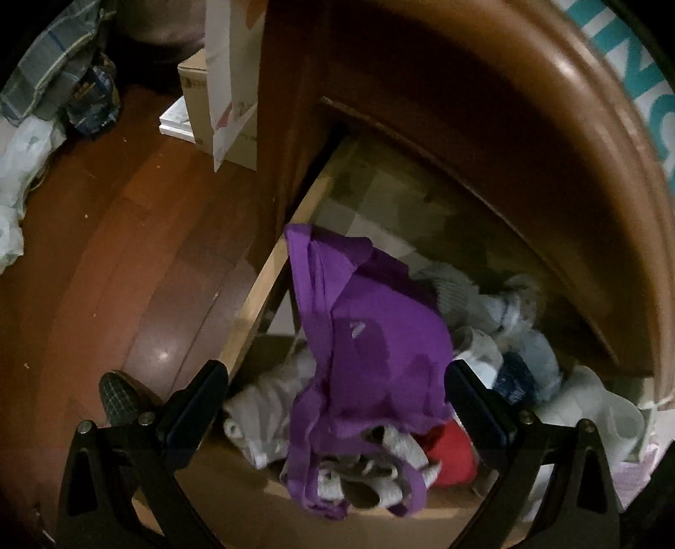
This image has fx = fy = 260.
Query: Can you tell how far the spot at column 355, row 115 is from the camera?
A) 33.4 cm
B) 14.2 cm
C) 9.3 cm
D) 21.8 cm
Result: C) 9.3 cm
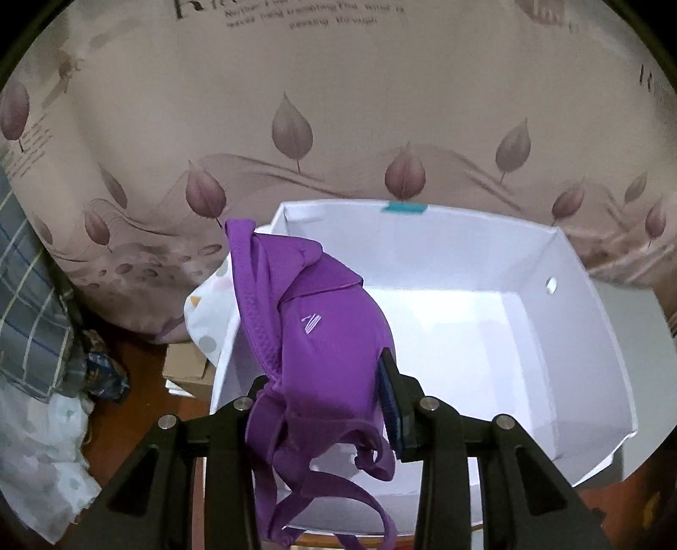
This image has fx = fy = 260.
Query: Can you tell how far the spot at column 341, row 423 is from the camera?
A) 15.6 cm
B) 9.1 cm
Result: B) 9.1 cm
